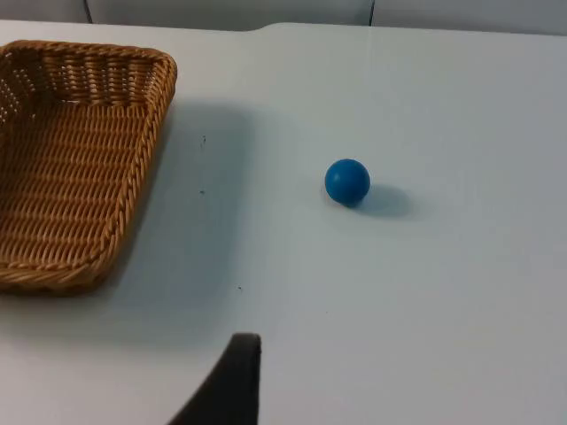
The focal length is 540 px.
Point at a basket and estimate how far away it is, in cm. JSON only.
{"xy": [140, 181], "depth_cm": 44.4}
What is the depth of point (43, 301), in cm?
43.3
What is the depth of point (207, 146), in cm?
55.1
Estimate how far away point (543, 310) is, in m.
0.439
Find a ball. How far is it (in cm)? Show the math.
Position in the image: (345, 181)
Edge pixels: (326, 171), (368, 192)
Apparent span = √((368 − 326)² + (192 − 171)²) = 47 px
Physical span ≈ 4.3 cm
Depth = focal length × physical span / apparent span = 540 × 4.3 / 47 = 49.4 cm
